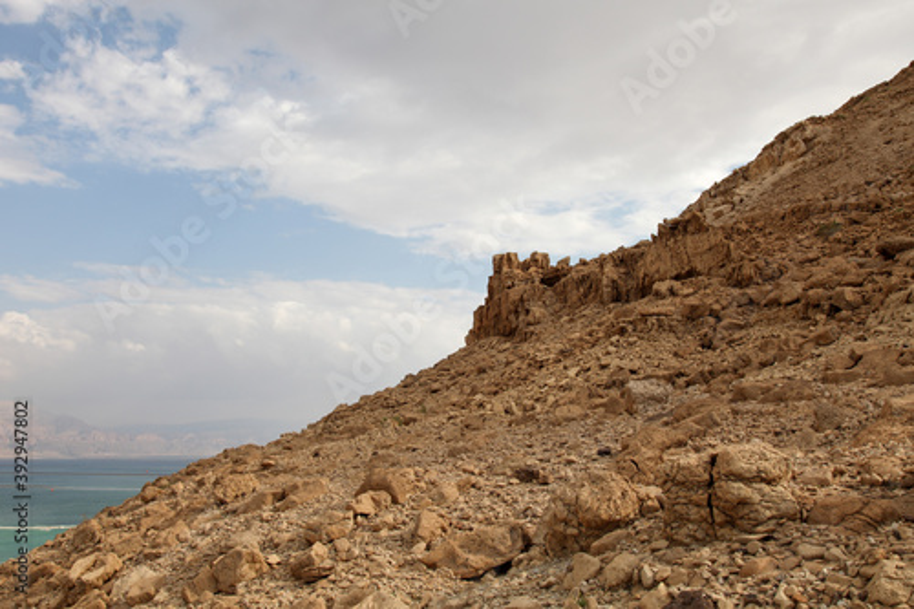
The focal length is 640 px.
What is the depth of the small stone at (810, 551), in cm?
503.5
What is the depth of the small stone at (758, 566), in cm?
499.4
